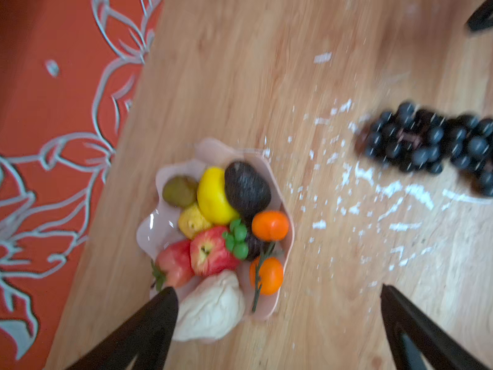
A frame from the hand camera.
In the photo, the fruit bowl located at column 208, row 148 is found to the left of the gripper.
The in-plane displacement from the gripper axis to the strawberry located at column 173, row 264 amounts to 144 millimeters to the left and 142 millimeters down.
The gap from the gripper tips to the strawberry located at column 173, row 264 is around 250 millimeters.
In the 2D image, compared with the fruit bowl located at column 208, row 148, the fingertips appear lower.
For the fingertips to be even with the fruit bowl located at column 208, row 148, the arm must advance 243 millimeters.
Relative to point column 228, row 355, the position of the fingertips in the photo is higher.
